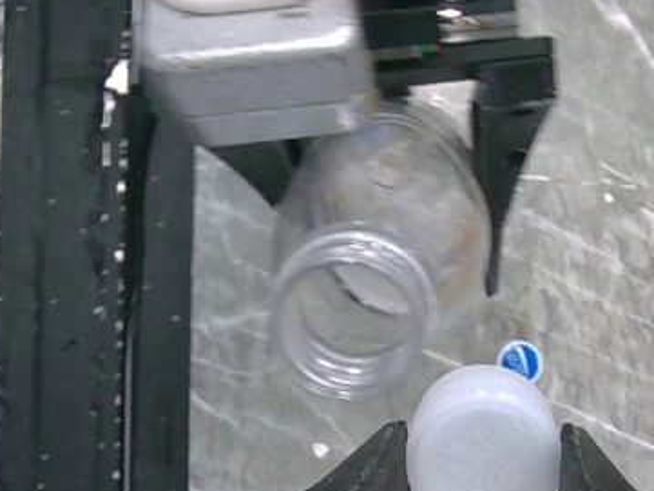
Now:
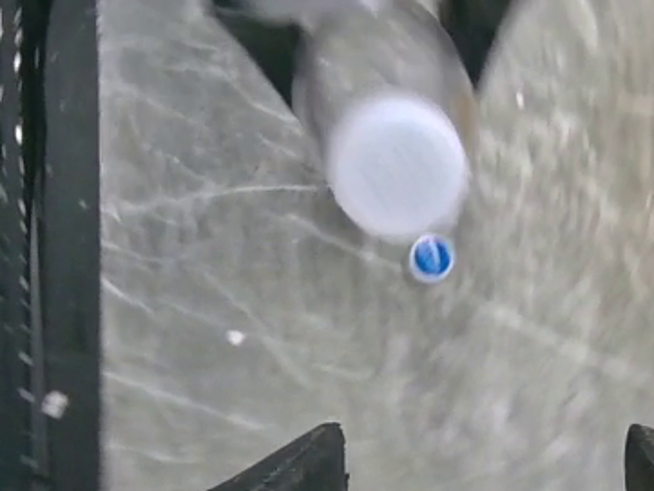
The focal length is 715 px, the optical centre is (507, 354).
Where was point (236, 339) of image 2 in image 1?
[320, 452]
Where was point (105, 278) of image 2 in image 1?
[195, 392]
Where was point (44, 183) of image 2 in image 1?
[140, 301]
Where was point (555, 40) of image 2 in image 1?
[643, 136]
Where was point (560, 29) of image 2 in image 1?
[648, 125]
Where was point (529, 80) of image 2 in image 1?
[617, 177]
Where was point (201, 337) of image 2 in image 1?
[286, 451]
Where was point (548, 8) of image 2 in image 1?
[634, 102]
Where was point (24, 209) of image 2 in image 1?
[121, 326]
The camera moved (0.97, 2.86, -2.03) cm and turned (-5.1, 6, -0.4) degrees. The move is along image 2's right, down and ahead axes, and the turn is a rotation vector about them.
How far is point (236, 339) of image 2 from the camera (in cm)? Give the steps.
Same point in image 1: (320, 452)
Lens distortion: small
With the camera's turn undone = (320, 452) rotated by (5.1, -6, 0.4) degrees = (239, 388)
Shift in y = 388 - 339 = 49 px
Pixels from centre = 388 - 354 = 34 px
Depth = (focal length · move down - pixels from centre · move ahead) / shift = (715 · 2.86 - 34 · (-2.03)) / 49 = (2044.9 - (-69.02)) / 49 = 2113.92 / 49 = 43.1 cm
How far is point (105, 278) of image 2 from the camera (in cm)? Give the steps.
Same point in image 1: (195, 392)
Lens distortion: small
With the camera's turn undone = (195, 392) rotated by (5.1, -6, 0.4) degrees = (101, 326)
Shift in y = 326 - 278 = 48 px
Pixels from centre = 326 - 354 = -28 px
Depth = (focal length · move down - pixels from centre · move ahead) / shift = (715 · 2.86 - (-28) · (-2.03)) / 48 = (2044.9 - 56.84) / 48 = 1988.06 / 48 = 41.4 cm
